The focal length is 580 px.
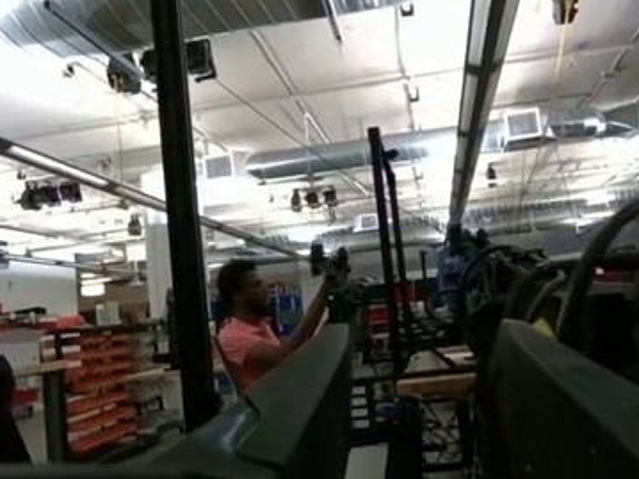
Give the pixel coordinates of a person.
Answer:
(250, 337)

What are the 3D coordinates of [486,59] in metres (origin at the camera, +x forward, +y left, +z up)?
(3.126, -0.913, 0.978)

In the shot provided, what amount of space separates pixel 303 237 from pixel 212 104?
5.459 ft

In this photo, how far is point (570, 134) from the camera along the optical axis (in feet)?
17.289

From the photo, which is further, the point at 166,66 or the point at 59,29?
the point at 59,29

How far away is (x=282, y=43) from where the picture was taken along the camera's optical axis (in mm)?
3922

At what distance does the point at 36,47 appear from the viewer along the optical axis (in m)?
2.939

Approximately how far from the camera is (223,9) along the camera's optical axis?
2832mm

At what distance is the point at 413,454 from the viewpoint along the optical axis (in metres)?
2.434

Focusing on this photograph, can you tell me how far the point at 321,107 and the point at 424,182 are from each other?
128.3 cm

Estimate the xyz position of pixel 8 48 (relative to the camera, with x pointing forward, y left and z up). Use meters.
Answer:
(3.045, 1.556, 0.953)

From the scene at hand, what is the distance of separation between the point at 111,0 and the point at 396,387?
2.103 meters

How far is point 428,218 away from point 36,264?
3717 mm

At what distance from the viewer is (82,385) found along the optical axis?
4674 millimetres

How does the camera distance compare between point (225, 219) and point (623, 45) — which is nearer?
point (623, 45)

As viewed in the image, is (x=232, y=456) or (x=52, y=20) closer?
(x=232, y=456)

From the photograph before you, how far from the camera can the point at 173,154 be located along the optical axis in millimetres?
806

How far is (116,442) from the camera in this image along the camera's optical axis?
4.782 metres
